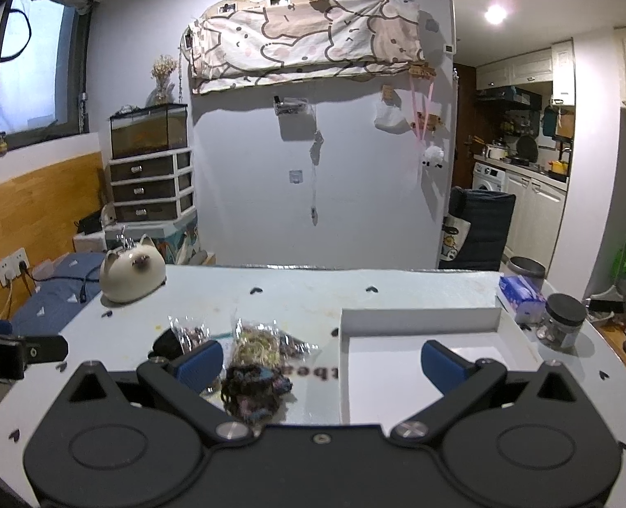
<question>From where the camera stands, is the table near (297,299) or the spot at (434,118) closer?</question>
<answer>table near (297,299)</answer>
<question>Range to the spot at (350,146)? I need it in inches.</question>
<answer>48.0</answer>
<question>How much distance separates the camera from the spot at (446,22)? I need it in inches.</question>
<answer>36.9</answer>
<question>What's the camera depth reading for the spot at (264,363)? I need it in inches.</question>
<answer>16.8</answer>
